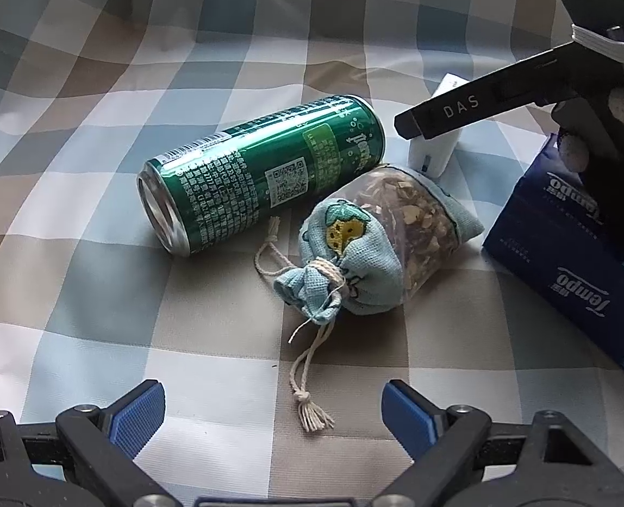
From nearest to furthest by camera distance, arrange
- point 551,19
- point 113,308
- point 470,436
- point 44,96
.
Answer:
point 470,436 → point 113,308 → point 44,96 → point 551,19

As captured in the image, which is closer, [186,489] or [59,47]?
[186,489]

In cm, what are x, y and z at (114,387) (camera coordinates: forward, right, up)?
(17.0, -9.4, -6.3)

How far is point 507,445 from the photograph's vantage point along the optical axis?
86 mm

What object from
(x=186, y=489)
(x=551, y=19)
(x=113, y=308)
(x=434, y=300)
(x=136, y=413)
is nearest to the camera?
(x=136, y=413)

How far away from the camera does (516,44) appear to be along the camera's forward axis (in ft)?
1.398

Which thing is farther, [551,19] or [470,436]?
[551,19]

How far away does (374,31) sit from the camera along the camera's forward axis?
426mm

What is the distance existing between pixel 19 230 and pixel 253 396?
0.634 ft

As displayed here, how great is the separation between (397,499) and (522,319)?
0.190m

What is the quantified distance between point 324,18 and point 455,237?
33.6cm

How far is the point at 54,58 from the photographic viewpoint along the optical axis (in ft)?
1.128

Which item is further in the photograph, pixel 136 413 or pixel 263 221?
pixel 263 221

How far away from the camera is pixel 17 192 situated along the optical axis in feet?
0.799

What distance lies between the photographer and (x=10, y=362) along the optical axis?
16.6 cm

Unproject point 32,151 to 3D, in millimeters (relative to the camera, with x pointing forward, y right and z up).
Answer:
(279, -234, 94)

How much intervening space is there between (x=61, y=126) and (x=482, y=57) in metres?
0.464

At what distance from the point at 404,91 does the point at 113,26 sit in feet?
1.091

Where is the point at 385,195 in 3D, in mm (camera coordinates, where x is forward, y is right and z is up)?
(205, 38, 30)

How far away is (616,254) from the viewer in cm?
17.9

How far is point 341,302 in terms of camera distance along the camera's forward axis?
0.181 meters

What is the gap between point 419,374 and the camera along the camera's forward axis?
0.623 ft

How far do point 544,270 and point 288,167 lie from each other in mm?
162
